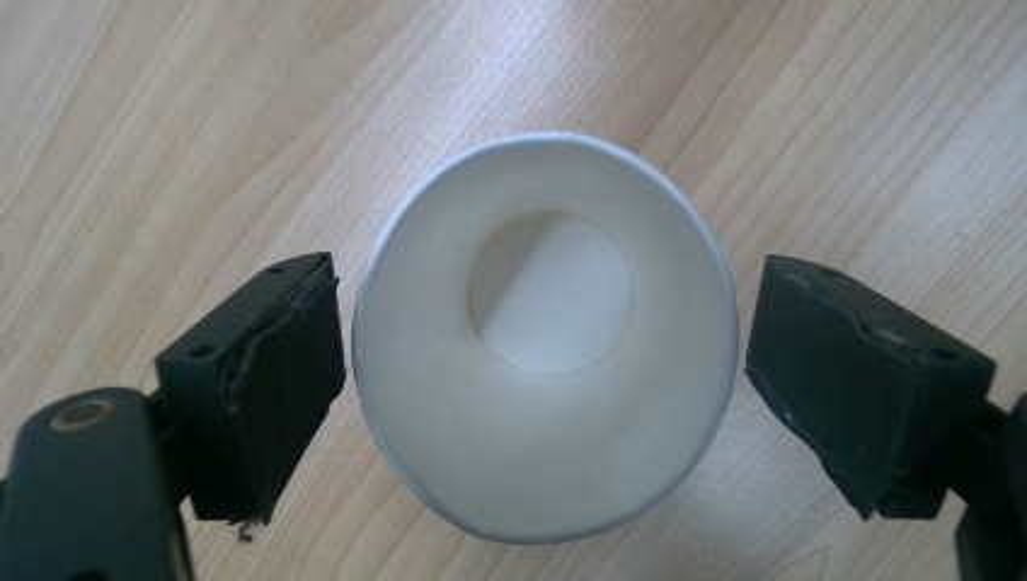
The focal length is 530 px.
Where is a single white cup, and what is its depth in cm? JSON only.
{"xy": [546, 352], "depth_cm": 17.7}
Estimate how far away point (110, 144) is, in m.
0.183
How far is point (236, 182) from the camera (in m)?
0.180
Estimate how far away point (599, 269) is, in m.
0.171
